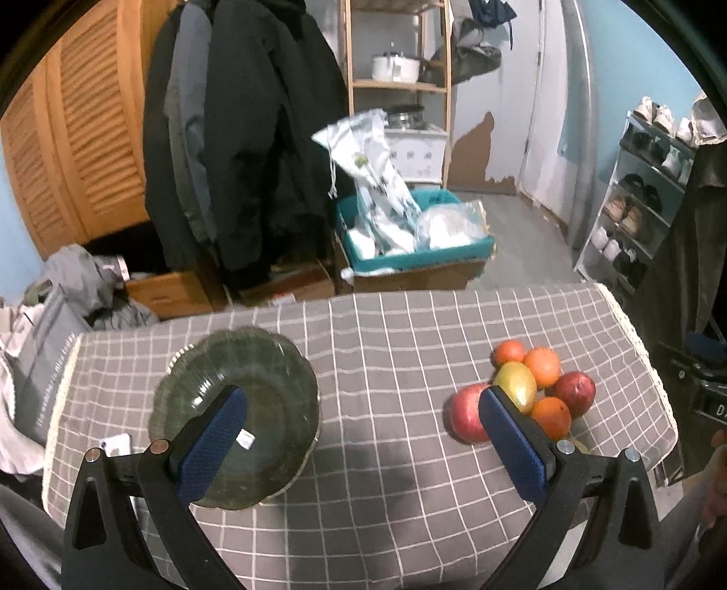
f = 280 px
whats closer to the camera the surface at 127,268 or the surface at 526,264 The surface at 127,268 is closer.
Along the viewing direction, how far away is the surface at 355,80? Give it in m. Around 0.589 m.
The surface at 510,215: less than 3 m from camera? yep
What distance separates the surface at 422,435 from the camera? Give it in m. About 0.304 m from the camera.
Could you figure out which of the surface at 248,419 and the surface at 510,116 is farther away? Probably the surface at 510,116.
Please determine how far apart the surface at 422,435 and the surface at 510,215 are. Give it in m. They're about 1.620 m apart.
